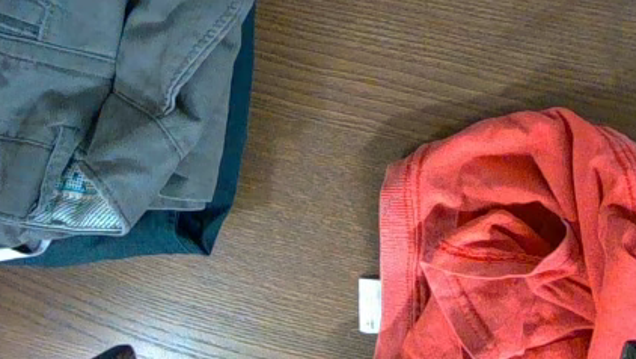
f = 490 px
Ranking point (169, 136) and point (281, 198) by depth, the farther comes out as point (281, 198).
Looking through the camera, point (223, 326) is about 32 cm away.
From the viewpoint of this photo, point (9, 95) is 26 cm away.
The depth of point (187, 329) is 32 cm.
